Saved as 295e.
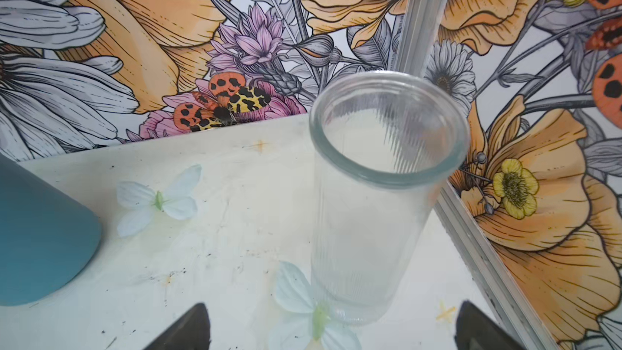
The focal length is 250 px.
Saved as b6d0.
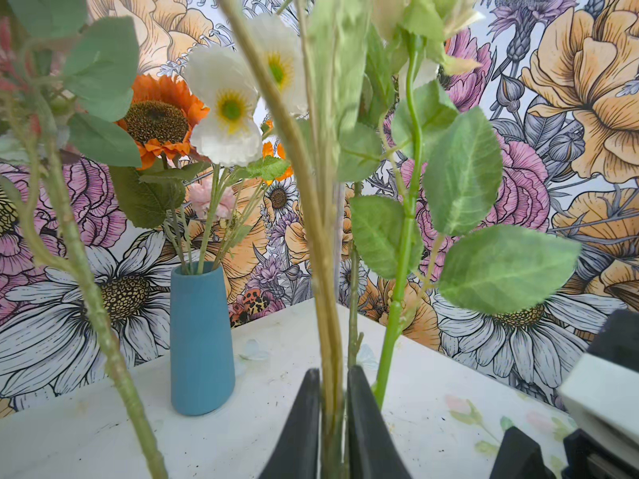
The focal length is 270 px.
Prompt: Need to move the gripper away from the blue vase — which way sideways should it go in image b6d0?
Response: Right

